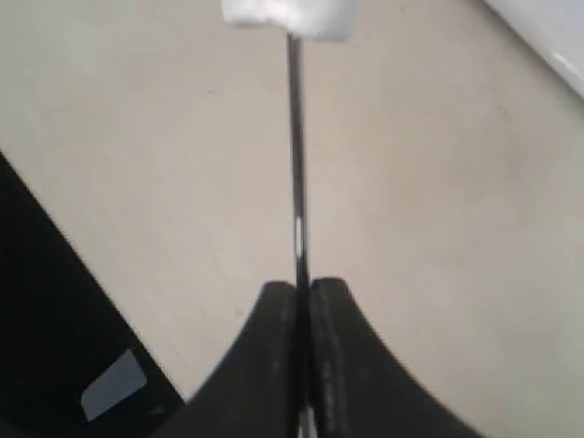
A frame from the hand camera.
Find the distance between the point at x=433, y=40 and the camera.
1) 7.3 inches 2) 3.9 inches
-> 1
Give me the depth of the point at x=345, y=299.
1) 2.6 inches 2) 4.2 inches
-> 2
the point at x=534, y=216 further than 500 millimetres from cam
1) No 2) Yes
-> 1
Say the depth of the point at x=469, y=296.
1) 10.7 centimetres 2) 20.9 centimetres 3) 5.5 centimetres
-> 2
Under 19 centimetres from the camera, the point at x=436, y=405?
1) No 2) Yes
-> 2
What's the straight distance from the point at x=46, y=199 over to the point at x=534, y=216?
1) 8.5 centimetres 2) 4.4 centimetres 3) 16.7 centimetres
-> 3
